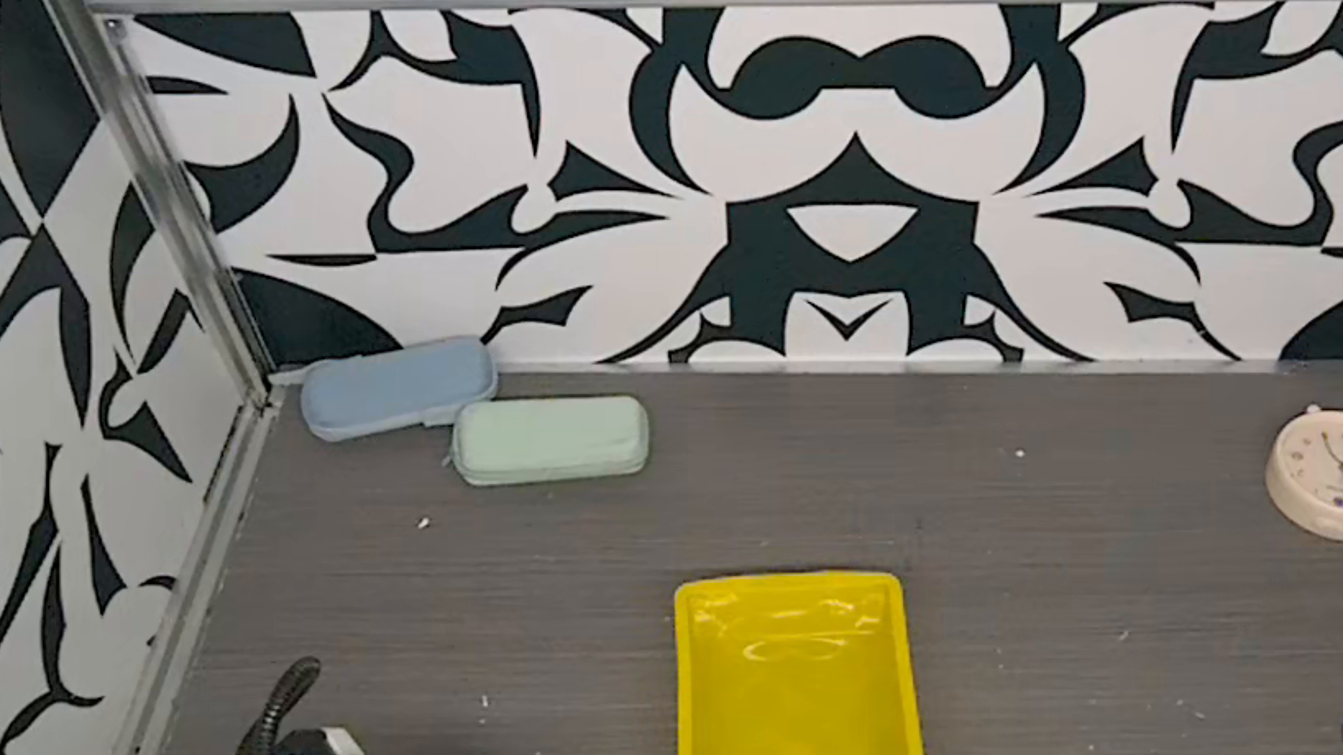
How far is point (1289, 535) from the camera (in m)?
1.118
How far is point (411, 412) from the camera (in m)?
1.166
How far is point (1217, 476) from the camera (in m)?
1.147
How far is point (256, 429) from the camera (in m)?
1.252
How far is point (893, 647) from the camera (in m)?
0.952
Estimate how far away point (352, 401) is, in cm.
117.7
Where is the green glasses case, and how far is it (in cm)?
(567, 434), 114.5 cm
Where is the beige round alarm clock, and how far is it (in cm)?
(1338, 475), 112.2 cm
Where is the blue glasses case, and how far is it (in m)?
(340, 399), 1.181 m
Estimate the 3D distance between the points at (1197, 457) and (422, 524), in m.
0.714
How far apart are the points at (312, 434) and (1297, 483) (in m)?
0.901
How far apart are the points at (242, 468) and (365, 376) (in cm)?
16.1
